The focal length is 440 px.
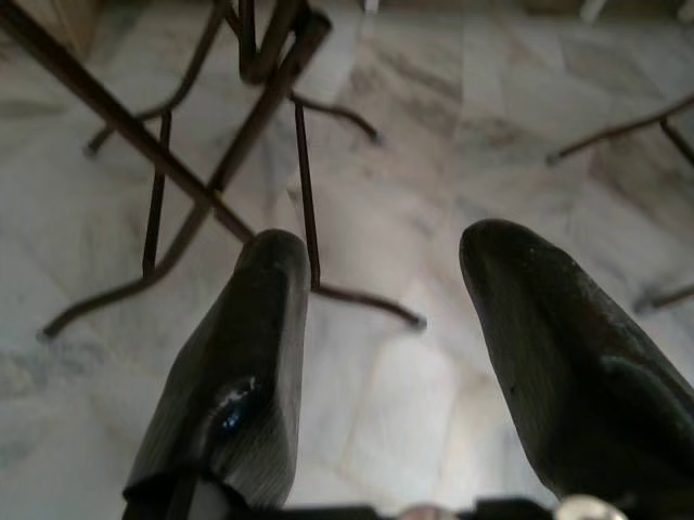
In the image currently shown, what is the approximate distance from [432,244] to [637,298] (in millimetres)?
414

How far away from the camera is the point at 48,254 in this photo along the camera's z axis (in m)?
0.804

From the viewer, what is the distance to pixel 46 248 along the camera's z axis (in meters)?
0.809

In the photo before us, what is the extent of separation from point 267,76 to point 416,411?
55.6 centimetres

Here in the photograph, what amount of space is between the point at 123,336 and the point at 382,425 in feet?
1.512

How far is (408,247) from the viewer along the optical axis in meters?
0.870

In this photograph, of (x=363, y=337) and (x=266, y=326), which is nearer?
(x=266, y=326)

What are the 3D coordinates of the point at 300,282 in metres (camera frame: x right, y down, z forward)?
(-0.008, 0.006, 0.082)

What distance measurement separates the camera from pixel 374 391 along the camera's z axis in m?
0.725

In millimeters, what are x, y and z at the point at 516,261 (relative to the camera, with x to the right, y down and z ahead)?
(30, 2, 76)

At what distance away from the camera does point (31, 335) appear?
0.728 meters

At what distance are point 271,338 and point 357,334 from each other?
0.727m

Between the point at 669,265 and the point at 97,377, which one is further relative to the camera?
the point at 669,265

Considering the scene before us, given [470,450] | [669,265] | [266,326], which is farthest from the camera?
[669,265]

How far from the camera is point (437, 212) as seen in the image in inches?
36.26

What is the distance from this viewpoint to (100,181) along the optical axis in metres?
0.890

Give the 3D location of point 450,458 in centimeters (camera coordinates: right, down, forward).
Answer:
(16.5, 32.6, 67.7)

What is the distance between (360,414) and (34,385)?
52.1cm

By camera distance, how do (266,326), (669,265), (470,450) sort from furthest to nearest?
(669,265) > (470,450) > (266,326)

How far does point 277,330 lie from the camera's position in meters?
0.062

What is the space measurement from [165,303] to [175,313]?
0.090 ft

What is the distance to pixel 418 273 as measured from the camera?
2.767 feet
